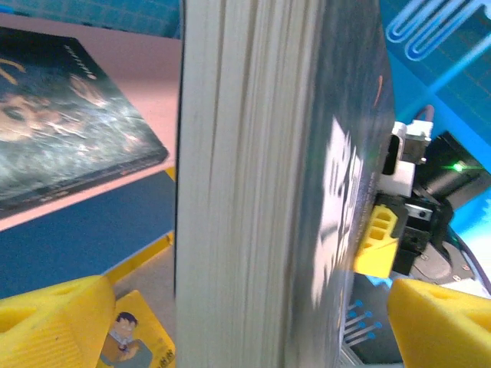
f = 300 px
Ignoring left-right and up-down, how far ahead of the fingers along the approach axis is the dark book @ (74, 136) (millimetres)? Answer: 129 mm
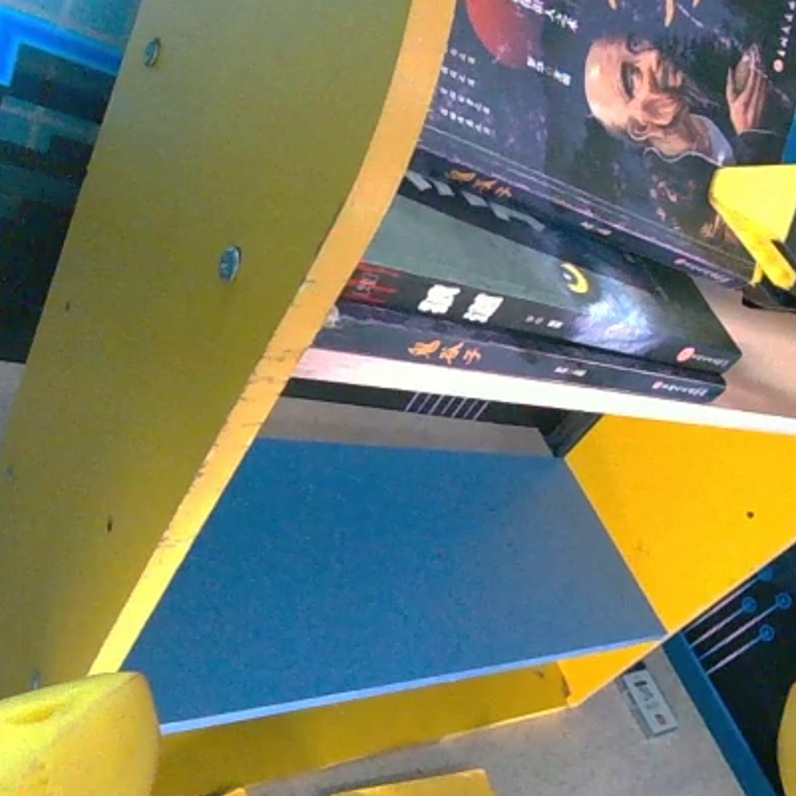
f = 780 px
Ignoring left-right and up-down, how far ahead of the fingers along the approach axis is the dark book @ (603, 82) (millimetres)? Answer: 264 mm
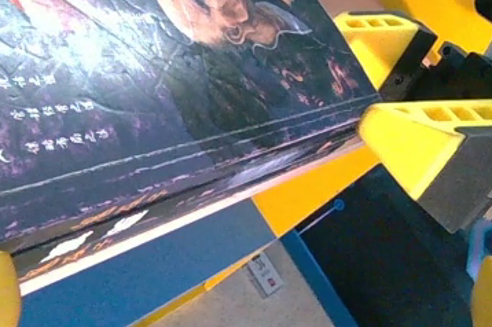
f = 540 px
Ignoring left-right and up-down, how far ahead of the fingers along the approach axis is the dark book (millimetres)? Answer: 73 mm
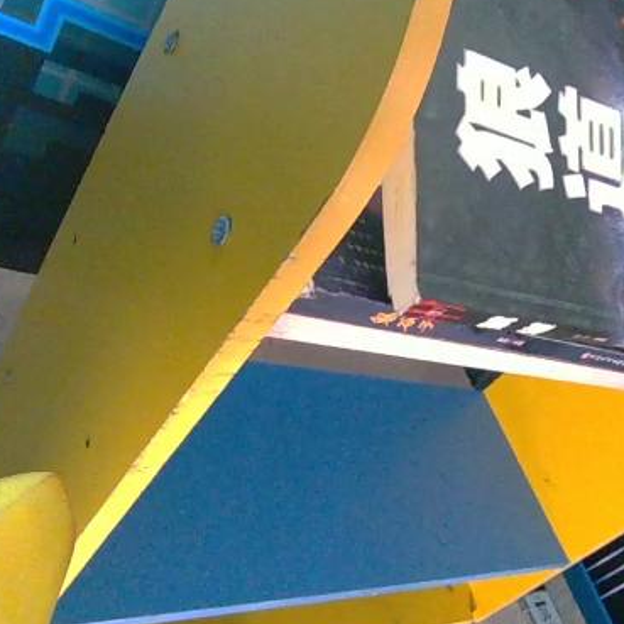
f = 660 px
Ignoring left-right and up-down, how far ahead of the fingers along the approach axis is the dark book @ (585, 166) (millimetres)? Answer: 174 mm
